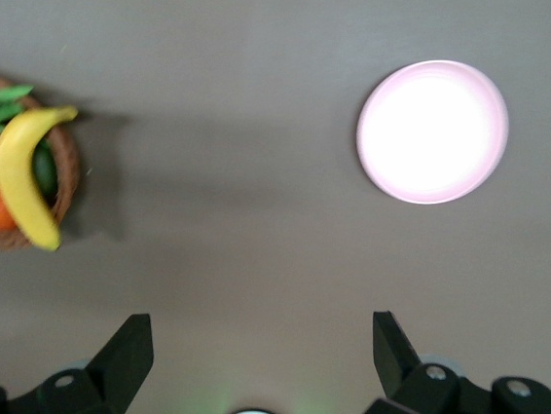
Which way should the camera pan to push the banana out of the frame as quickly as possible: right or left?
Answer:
right
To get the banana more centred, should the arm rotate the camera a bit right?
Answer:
no
